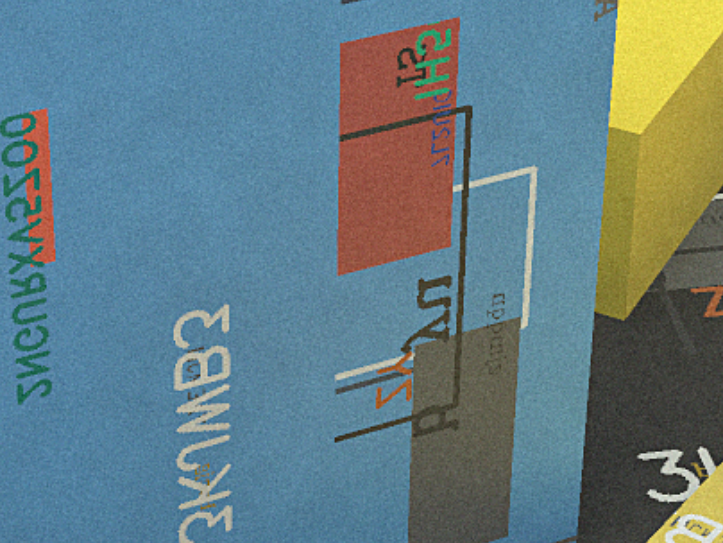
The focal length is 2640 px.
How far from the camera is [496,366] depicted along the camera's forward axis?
52.5 centimetres

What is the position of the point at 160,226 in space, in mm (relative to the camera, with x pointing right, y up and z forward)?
(-36, 8, 469)

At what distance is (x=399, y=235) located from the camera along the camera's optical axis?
49.5cm

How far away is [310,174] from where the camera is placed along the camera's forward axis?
1.568ft

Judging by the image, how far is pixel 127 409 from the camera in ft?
1.600

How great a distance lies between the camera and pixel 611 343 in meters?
0.629

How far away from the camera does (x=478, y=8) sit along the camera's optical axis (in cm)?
47.5

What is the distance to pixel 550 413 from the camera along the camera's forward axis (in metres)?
0.538

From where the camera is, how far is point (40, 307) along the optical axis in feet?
1.531

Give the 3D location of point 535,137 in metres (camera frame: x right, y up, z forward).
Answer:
(0.033, 0.025, 0.498)

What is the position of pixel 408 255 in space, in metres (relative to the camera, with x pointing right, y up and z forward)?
(0.009, 0.003, 0.499)

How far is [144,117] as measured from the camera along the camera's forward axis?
1.493 ft
